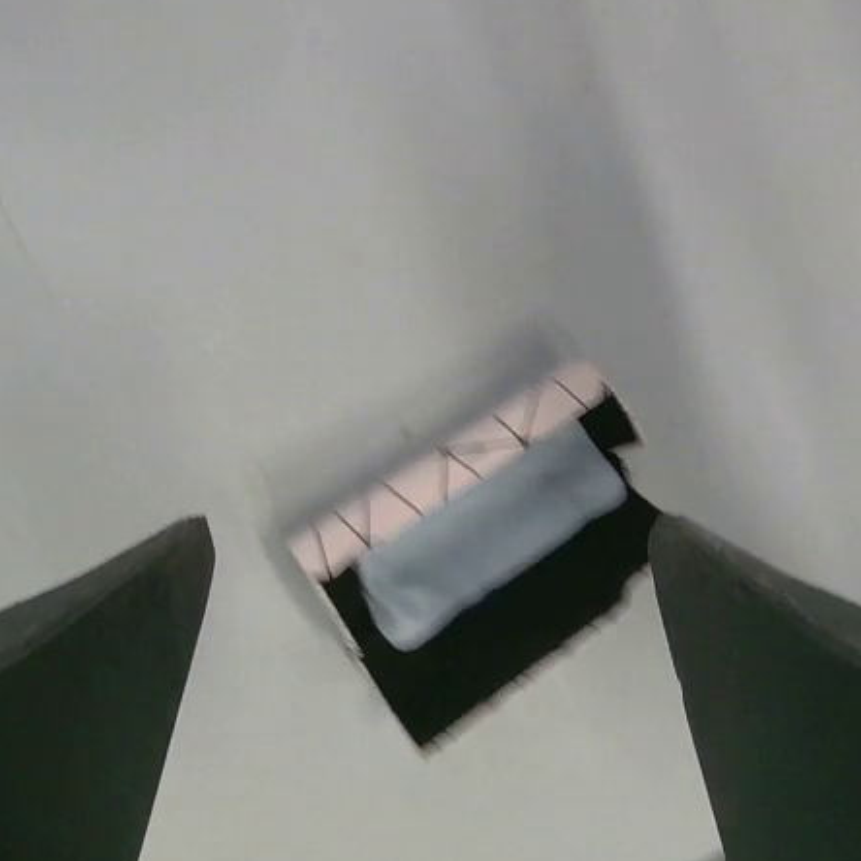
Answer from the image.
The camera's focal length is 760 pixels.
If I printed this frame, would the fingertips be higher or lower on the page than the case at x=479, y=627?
In the frame, the fingertips appear higher than the case at x=479, y=627.
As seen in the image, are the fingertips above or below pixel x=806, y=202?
In the image, the fingertips are below pixel x=806, y=202.
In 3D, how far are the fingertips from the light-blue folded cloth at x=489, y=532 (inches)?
My estimate: 8.4 in.
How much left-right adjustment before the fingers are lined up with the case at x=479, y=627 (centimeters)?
About 2.2 cm right.
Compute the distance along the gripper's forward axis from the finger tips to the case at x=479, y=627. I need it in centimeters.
Around 7.1 cm to go.
